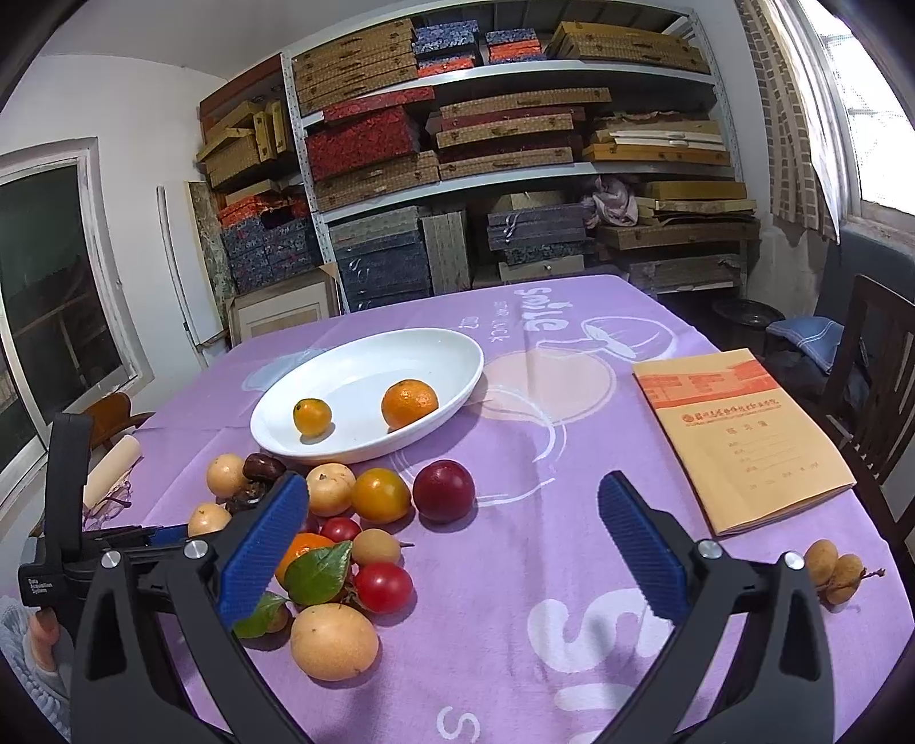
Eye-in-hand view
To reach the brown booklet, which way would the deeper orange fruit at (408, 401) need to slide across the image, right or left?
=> right
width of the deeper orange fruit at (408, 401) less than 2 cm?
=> no
